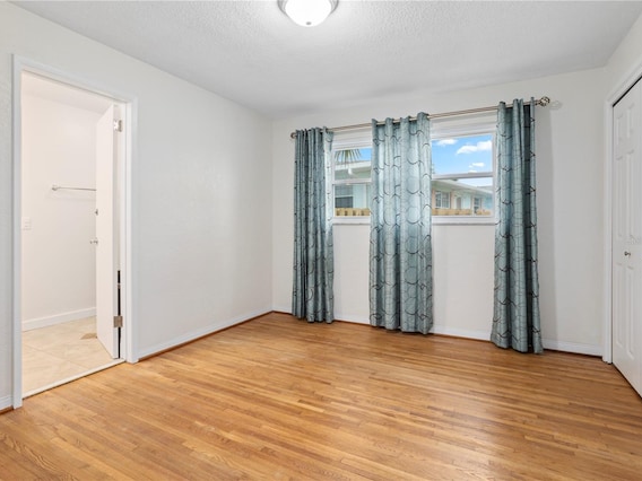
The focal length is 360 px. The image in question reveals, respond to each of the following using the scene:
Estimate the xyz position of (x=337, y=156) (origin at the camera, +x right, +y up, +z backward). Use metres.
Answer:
(0.19, 1.02, -4.36)

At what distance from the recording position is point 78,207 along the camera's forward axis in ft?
13.8

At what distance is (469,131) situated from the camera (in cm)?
366

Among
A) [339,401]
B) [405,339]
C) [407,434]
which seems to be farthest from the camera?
[405,339]

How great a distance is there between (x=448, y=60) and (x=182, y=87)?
236 centimetres

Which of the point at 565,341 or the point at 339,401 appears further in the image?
the point at 565,341

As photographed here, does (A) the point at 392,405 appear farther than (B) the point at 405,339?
No

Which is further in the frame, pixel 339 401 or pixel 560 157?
pixel 560 157

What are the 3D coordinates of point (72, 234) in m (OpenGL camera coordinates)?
(-2.97, 0.08, -4.15)

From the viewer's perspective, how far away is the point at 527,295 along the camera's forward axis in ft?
10.9

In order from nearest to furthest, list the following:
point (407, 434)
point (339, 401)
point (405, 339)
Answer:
point (407, 434) → point (339, 401) → point (405, 339)

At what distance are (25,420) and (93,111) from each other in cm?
360

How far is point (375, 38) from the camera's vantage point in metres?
2.62

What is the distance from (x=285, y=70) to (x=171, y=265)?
6.66 ft

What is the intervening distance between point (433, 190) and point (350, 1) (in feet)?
6.99

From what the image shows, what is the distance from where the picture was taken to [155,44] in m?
2.64

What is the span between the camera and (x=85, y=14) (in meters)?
2.23

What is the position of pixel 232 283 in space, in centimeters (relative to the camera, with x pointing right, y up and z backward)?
(-101, -49, -402)

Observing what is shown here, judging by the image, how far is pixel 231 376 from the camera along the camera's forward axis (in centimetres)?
267

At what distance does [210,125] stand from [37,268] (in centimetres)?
250

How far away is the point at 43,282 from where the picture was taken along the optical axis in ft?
12.7

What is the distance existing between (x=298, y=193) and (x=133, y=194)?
76.7 inches

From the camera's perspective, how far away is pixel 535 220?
3.29 metres
